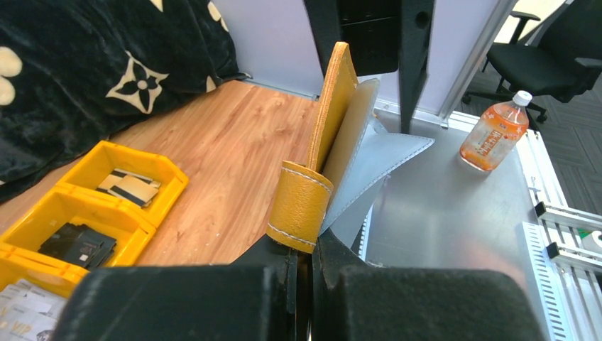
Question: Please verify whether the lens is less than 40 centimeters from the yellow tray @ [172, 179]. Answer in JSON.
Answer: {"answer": false}

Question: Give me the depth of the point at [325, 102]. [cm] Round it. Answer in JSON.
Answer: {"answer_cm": 10}

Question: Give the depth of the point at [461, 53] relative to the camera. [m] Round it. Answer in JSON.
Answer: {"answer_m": 0.77}

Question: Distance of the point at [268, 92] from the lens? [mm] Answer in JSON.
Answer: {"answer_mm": 887}

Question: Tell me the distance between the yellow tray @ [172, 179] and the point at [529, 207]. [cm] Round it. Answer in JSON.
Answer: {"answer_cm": 80}

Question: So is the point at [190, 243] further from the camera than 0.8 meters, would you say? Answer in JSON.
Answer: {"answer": false}

